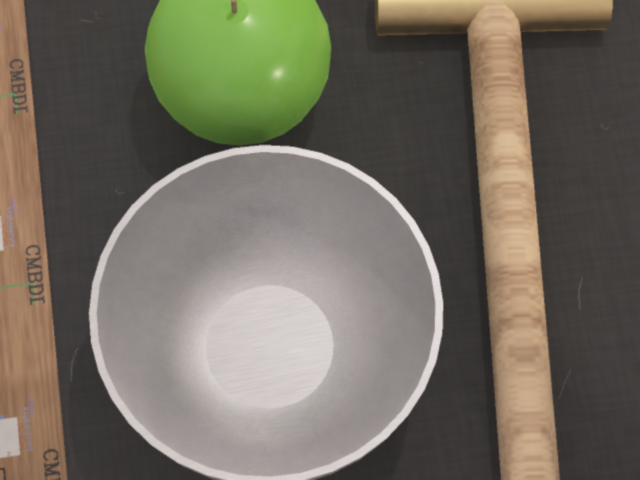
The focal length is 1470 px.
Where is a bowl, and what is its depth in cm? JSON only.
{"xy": [266, 314], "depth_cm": 65.9}
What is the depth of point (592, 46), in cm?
71.1
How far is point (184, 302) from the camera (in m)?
0.66
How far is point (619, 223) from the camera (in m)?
0.68
